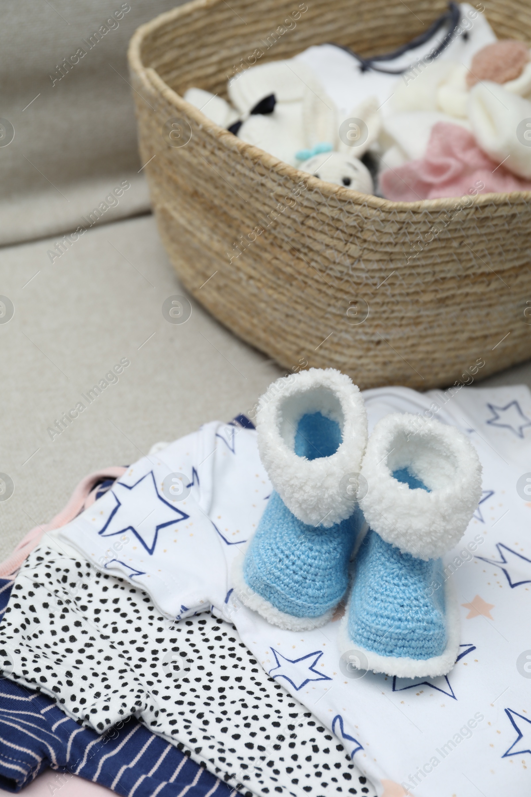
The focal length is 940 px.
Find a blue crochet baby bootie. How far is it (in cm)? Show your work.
Pixel: (409, 546)
Endpoints: (397, 675), (423, 419)
Span in pixels = sqrt((423 - 397)**2 + (675 - 419)**2) = 257 px
Physical span ~ 10.9 cm
Depth = focal length * physical span / span in pixels = 940 * 10.9 / 257 = 39.9 cm
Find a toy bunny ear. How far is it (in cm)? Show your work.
Pixel: (318, 114)
Endpoints: (310, 72), (332, 148)
Span in pixels = sqrt((332 - 310)**2 + (148 - 72)**2) = 79 px
Physical span ~ 4.8 cm
Depth = focal length * physical span / span in pixels = 940 * 4.8 / 79 = 57.1 cm
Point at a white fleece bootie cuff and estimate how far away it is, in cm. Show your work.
Pixel: (323, 472)
Endpoints: (309, 370), (315, 524)
Span in pixels = sqrt((315 - 309)**2 + (524 - 370)**2) = 154 px
Physical span ~ 6.7 cm
Depth = focal length * physical span / span in pixels = 940 * 6.7 / 154 = 40.9 cm
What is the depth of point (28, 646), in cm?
41.8
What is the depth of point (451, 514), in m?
0.386
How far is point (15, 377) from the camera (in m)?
0.586
